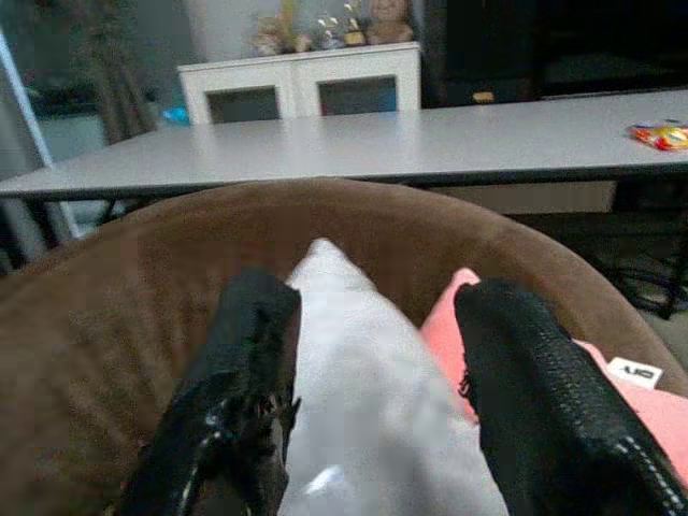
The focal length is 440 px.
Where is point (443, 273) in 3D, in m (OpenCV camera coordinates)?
(0.112, 0.021, 0.505)

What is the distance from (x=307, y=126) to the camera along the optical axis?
45.64 inches

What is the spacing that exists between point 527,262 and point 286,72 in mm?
1023

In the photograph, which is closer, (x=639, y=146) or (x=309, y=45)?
(x=639, y=146)

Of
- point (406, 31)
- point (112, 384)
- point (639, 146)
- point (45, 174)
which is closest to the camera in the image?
point (112, 384)

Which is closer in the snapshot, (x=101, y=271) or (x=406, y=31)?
(x=101, y=271)

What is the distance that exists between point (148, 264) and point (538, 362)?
0.606 m

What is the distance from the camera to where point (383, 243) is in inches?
21.43

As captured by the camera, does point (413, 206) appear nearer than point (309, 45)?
Yes

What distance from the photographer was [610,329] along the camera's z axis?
1.318ft

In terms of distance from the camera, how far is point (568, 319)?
0.415 metres

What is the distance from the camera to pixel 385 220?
55.6 cm

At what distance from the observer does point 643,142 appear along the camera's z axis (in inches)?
29.21

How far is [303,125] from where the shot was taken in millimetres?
1182

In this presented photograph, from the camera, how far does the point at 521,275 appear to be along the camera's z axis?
1.524 feet

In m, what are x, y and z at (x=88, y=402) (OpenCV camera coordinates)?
(-0.327, 0.187, 0.556)

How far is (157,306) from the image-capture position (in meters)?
0.585

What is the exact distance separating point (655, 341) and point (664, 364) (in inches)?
1.19

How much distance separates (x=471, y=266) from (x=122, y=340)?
454 millimetres

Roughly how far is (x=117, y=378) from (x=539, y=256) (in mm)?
544

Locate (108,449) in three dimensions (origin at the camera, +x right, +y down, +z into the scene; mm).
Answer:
(-312, 255, 573)

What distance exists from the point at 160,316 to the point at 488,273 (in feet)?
1.382

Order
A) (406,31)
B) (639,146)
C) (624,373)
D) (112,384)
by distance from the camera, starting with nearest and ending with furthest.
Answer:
(624,373) < (112,384) < (639,146) < (406,31)
